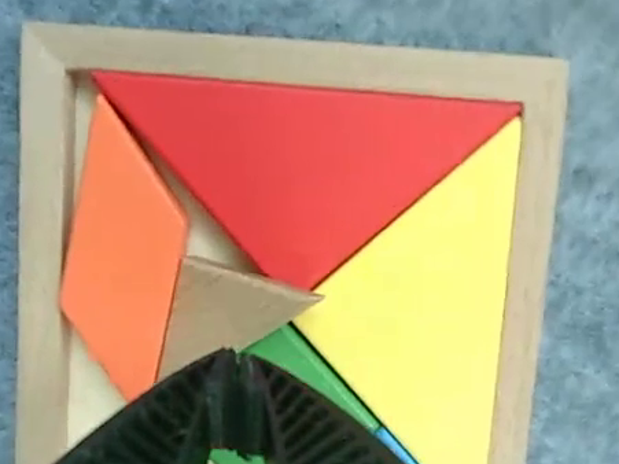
Can you tell how far pixel (192, 407) is from the camera? Give it in metres. Number only.
0.105
What's the depth to the square wooden tray at (44, 265)? Give it in metres. Number only.
0.142
Checking: how far is the red triangle at (291, 155) from my camera right now? Give it in metres. Number only.
0.140
